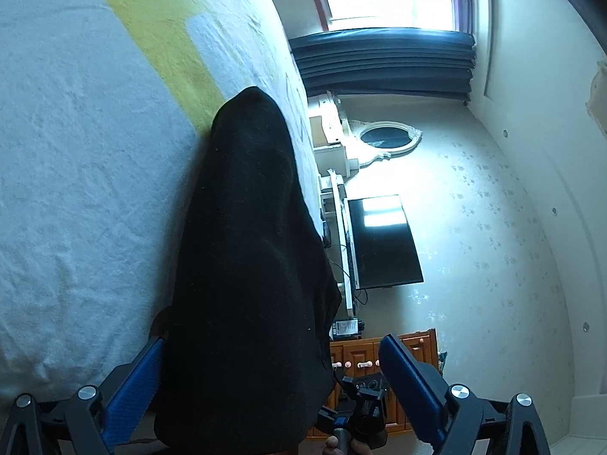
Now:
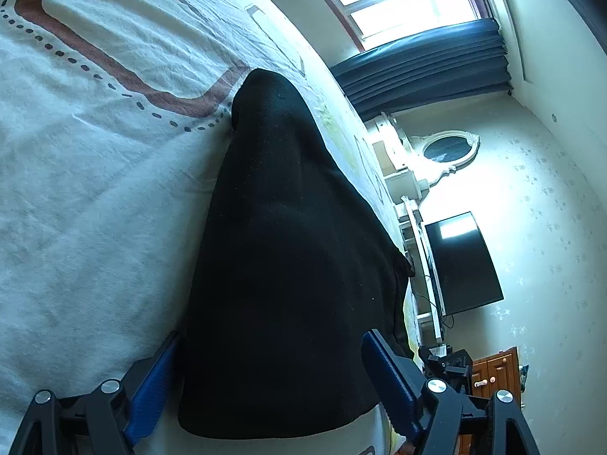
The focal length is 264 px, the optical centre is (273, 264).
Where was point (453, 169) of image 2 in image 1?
[387, 155]
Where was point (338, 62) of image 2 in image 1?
[298, 36]
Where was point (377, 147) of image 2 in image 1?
[313, 120]
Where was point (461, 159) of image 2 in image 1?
[398, 149]
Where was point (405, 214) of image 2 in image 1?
[329, 187]
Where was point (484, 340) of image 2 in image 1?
[399, 321]
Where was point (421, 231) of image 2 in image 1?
[343, 206]
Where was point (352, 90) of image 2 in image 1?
[305, 64]
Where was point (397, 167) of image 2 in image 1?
[330, 140]
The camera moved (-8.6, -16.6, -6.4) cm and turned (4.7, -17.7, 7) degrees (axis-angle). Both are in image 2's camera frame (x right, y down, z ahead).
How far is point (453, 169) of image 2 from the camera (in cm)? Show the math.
In image 1: (387, 155)
Lens distortion: too large to triangulate
Estimated depth ≈ 215.1 cm
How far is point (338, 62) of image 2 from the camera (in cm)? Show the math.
In image 1: (298, 36)
Lens distortion: too large to triangulate
Estimated depth ≈ 216.9 cm
